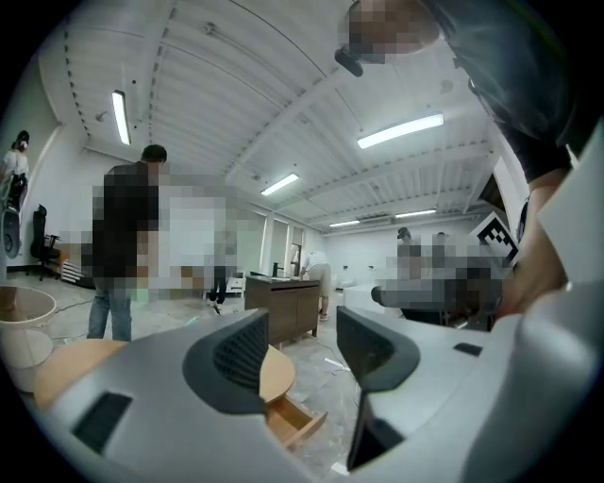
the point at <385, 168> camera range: 2.3 m
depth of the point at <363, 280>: 4.9 m
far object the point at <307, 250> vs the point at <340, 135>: the point at <307, 250>
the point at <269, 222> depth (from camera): 4.7 m
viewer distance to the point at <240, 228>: 4.0 m
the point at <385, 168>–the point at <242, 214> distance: 3.9 m
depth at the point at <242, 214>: 4.1 m
